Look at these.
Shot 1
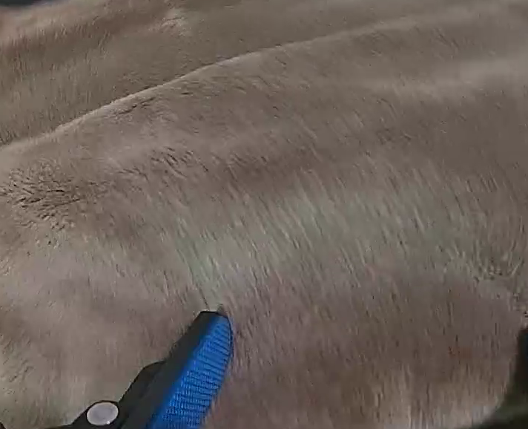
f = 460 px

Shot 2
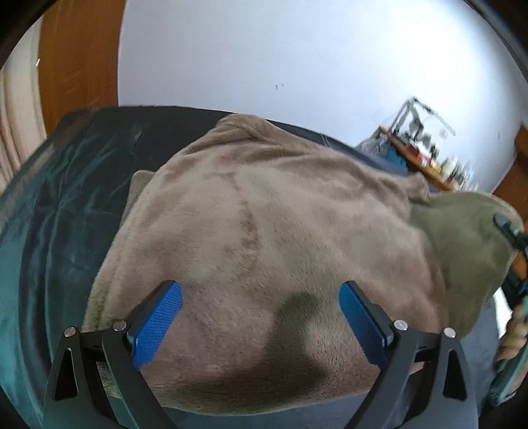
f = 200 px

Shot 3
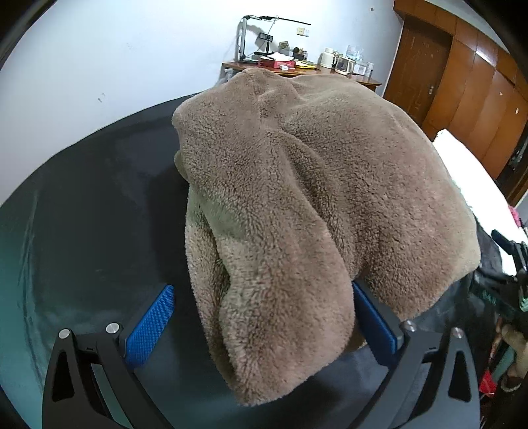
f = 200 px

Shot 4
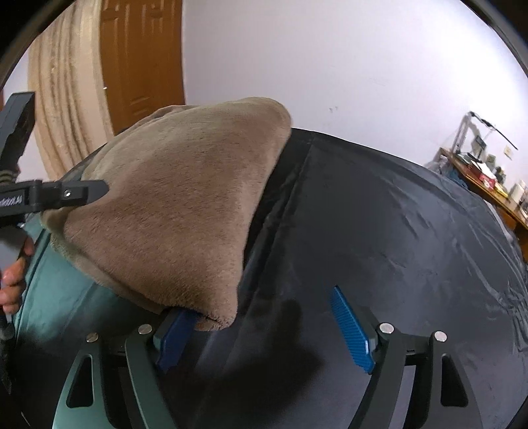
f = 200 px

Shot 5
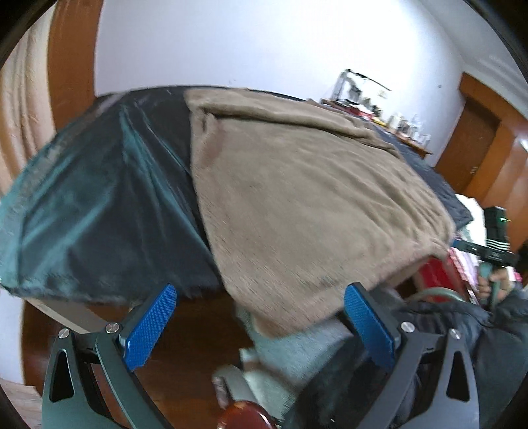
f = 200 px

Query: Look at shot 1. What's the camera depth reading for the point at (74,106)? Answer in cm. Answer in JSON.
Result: {"result_cm": 17.8}
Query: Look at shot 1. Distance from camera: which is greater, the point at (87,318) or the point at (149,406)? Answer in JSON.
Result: {"result": "point at (87,318)"}
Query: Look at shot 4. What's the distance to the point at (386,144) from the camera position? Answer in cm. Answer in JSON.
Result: {"result_cm": 119.3}
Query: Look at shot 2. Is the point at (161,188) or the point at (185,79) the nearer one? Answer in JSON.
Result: {"result": "point at (161,188)"}
